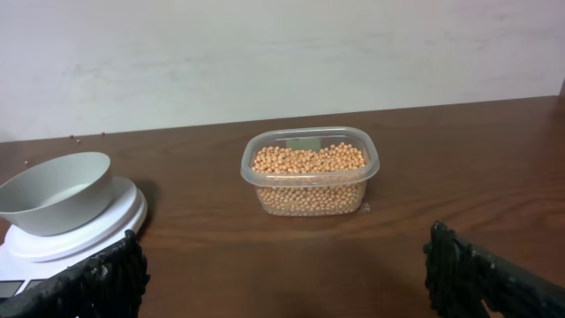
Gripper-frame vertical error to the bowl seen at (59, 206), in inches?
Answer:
The up/down offset of the bowl seen at (59, 206) from the tool axis, in the gripper's frame, is 3.7 in down.
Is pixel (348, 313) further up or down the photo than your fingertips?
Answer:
In the photo, pixel (348, 313) appears further down.
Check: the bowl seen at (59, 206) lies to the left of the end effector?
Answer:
yes
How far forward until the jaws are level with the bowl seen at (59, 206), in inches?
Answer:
Roughly 6.6 in ahead of the tips.
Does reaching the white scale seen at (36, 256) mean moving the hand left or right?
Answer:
Going by the photo, left.
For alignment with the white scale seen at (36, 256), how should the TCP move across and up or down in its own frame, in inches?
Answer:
Move the gripper 9.9 in left and 5.6 in down.
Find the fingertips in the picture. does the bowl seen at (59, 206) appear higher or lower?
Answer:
In the picture, the bowl seen at (59, 206) appears higher than the fingertips.
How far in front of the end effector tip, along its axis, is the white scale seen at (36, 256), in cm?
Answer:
Roughly 14.9 cm ahead of the tips.
